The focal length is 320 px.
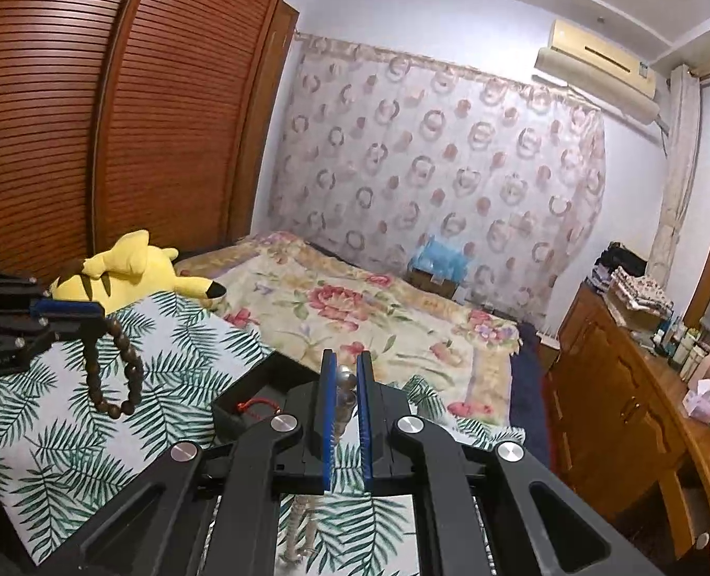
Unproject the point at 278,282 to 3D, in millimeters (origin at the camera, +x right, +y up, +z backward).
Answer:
(-315, 21, -1315)

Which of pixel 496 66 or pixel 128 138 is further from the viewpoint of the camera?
pixel 496 66

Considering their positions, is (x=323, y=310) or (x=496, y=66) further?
(x=496, y=66)

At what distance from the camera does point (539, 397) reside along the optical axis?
1.00 meters

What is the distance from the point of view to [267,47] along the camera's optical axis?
1155 mm

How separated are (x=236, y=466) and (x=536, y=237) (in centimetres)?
216.0

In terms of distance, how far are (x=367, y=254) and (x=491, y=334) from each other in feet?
3.88

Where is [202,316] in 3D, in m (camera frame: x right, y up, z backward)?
(-0.270, -0.051, -0.528)

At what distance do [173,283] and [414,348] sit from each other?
819 millimetres

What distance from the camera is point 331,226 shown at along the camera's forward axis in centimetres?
232.0

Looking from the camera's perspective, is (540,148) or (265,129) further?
(265,129)

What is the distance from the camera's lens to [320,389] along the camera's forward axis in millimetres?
100

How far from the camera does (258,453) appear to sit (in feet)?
0.23

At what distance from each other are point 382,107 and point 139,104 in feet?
5.21

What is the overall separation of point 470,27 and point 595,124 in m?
1.04

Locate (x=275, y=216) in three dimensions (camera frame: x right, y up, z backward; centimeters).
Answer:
(-62.7, 56.3, -246.7)

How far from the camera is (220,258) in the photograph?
125.5 cm

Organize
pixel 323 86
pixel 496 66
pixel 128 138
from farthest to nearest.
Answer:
pixel 323 86
pixel 496 66
pixel 128 138

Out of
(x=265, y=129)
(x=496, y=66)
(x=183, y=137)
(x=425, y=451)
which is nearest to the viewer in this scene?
(x=425, y=451)

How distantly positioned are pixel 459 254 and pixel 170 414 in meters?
1.98

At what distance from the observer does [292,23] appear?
180.5cm

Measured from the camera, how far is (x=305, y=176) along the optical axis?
2.26 metres

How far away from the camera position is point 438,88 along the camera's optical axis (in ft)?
5.77
